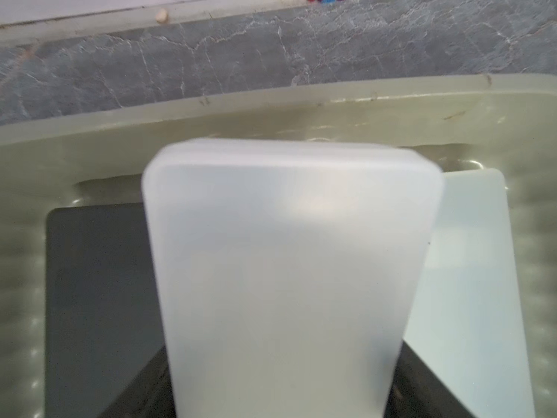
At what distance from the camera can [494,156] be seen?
0.161 meters

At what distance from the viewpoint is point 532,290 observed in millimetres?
164

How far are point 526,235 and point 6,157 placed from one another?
11.62 inches

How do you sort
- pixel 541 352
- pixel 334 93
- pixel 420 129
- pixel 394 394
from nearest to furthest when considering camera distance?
pixel 394 394 → pixel 334 93 → pixel 420 129 → pixel 541 352

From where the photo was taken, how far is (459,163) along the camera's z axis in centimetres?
17.0

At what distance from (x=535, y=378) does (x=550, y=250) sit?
8.1cm

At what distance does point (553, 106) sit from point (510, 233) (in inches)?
2.64

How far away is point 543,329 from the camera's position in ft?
0.534

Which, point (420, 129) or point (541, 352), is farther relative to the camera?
point (541, 352)

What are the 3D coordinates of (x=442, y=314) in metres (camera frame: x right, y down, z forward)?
(0.094, 0.057, 0.147)

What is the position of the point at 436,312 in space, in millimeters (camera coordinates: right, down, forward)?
(91, 56, 147)

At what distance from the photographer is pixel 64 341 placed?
140 mm

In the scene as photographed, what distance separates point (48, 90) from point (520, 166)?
0.321 metres

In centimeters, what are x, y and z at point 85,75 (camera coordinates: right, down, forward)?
(-14.1, -9.1, 18.1)

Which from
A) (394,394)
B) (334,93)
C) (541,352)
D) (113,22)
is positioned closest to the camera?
(394,394)

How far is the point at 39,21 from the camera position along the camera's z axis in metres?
0.185

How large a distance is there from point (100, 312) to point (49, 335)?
0.099 feet

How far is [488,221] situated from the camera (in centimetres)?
14.9

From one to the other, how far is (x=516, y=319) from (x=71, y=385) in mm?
251

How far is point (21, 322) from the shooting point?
167 millimetres

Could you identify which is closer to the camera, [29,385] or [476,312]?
[476,312]

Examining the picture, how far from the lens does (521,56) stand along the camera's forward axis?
18.1 centimetres

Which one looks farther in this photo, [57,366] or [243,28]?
[243,28]
